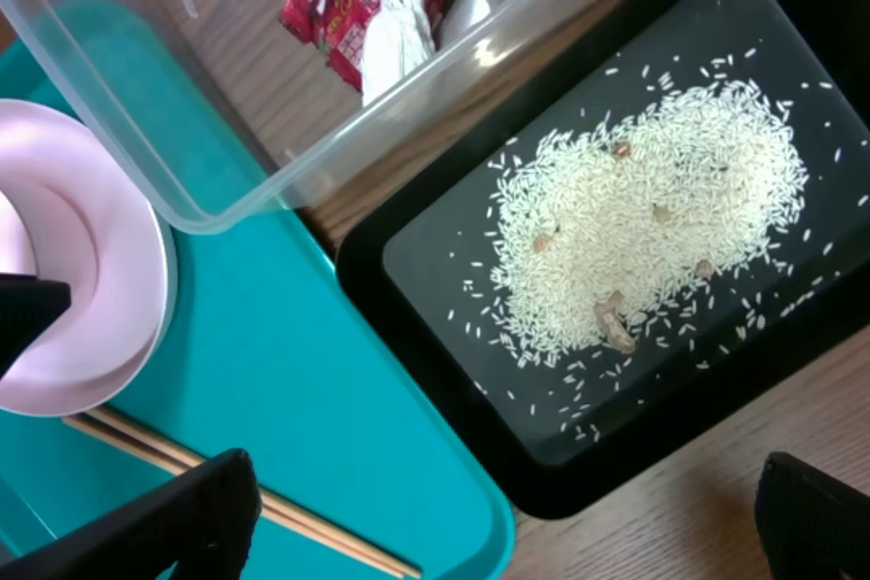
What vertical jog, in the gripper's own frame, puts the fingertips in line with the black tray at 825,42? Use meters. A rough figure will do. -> up: 0.08 m
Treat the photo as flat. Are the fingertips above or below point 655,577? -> above
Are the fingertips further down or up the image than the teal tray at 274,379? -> down
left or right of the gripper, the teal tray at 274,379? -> left
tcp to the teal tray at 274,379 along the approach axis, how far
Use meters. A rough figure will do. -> 0.20 m
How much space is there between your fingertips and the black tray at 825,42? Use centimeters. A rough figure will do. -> 28 cm
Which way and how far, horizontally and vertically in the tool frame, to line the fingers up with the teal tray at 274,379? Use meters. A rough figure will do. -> left: 0.14 m and down: 0.11 m
